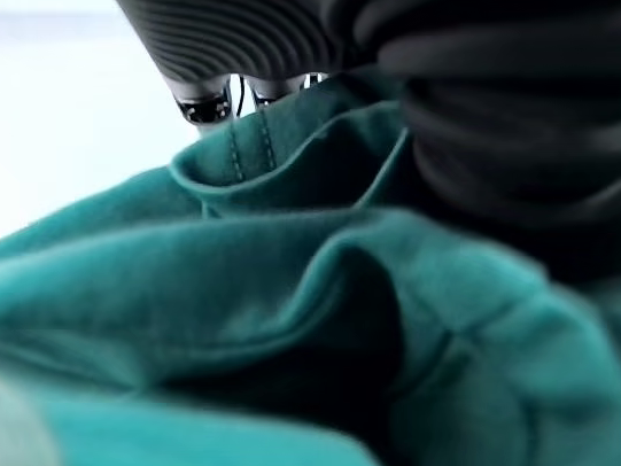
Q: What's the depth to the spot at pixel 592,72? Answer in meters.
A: 0.042 meters
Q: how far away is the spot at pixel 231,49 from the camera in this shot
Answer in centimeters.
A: 14.1 centimeters
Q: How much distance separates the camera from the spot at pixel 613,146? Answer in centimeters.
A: 4.8 centimeters
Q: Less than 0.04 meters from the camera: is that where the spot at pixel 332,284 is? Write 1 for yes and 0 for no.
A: 0
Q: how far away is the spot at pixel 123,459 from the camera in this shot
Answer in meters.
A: 0.065 meters
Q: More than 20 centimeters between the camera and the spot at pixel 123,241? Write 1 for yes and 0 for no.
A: 0
